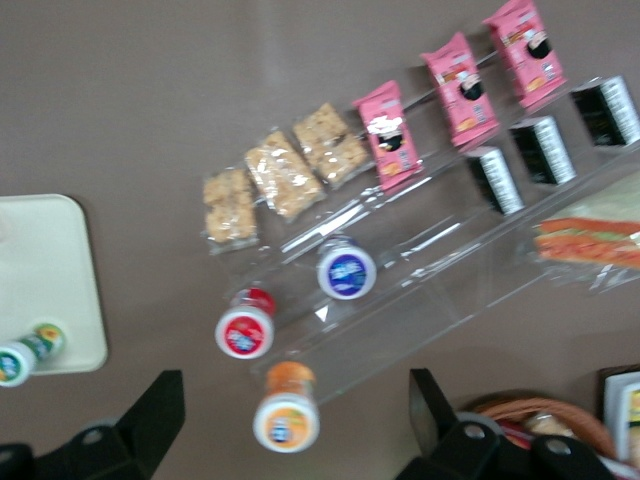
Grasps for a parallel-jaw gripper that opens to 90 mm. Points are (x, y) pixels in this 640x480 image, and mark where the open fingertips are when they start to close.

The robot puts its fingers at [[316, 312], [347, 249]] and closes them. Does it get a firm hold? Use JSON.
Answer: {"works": false, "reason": "finger_hits_object"}

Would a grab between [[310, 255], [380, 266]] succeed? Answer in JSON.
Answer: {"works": true}

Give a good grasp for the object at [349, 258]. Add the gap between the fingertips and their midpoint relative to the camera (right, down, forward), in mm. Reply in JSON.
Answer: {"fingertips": [[309, 278], [378, 254]], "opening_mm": 80, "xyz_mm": [21, 29, 426]}

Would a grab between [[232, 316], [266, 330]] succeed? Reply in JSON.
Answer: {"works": false, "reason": "too_narrow"}

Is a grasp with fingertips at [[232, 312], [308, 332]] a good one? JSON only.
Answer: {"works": false, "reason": "finger_hits_object"}

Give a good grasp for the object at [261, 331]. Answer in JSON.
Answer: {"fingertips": [[215, 311], [282, 335]]}

